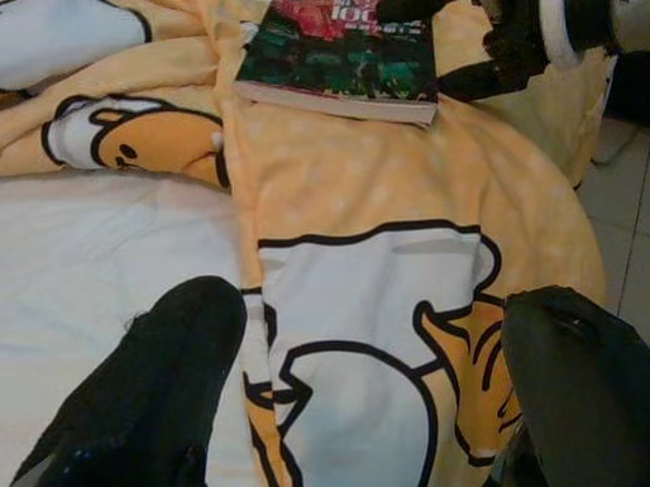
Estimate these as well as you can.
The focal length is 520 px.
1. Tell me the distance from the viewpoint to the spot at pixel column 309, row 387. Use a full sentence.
Along the camera's viewing axis, the spot at pixel column 309, row 387 is 27.9 cm out.
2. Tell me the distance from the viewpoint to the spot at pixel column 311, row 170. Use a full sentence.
Along the camera's viewing axis, the spot at pixel column 311, row 170 is 33.5 cm out.
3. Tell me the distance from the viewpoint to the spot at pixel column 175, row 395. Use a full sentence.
Along the camera's viewing axis, the spot at pixel column 175, row 395 is 6.9 cm out.
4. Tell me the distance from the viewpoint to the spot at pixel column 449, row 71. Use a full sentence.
Along the camera's viewing axis, the spot at pixel column 449, row 71 is 38.2 cm out.
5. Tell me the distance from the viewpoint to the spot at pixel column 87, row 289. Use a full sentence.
Along the camera's viewing axis, the spot at pixel column 87, row 289 is 32.9 cm out.
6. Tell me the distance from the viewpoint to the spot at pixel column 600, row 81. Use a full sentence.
Along the camera's viewing axis, the spot at pixel column 600, row 81 is 57.7 cm out.
